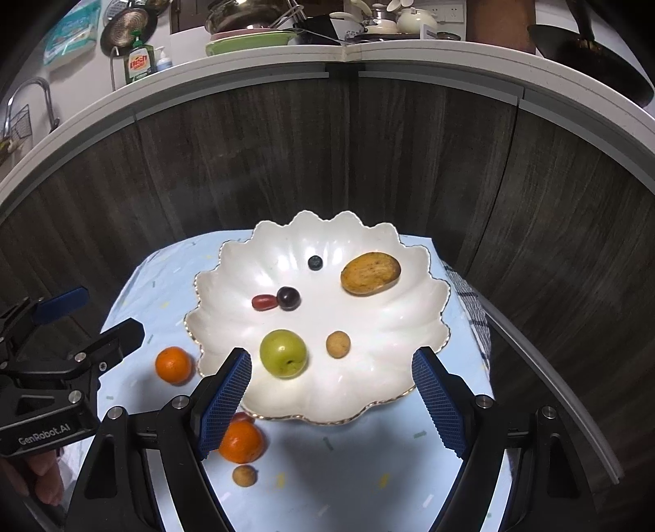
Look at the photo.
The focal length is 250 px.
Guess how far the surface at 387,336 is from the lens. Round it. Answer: 28 cm
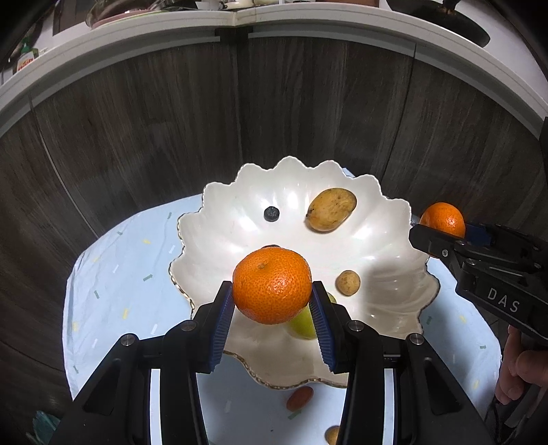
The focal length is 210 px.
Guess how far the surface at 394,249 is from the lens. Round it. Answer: 24 cm
